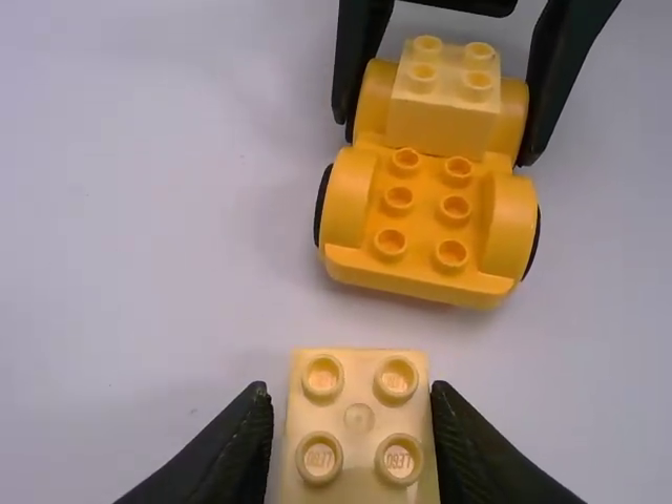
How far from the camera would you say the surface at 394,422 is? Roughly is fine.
It's roughly 0.09 m from the lens.
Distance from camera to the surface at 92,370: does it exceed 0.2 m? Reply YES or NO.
NO
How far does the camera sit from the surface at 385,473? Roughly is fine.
Close to 0.08 m.
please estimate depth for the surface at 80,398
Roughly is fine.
That's 0.11 m.
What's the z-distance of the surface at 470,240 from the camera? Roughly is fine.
0.11 m or so.
